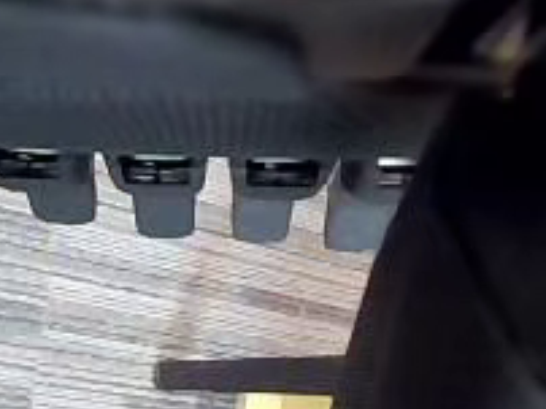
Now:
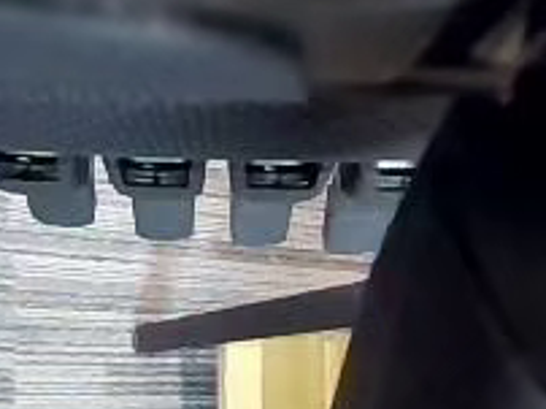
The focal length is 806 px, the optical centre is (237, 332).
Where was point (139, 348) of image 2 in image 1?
[158, 383]
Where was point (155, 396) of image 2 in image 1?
out of view
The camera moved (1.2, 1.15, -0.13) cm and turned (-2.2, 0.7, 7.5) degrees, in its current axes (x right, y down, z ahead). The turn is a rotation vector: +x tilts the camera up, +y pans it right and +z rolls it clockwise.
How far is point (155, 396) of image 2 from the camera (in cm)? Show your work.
Match in image 1: out of view, so can't triangulate
Depth by eye ≈ 65.9 cm
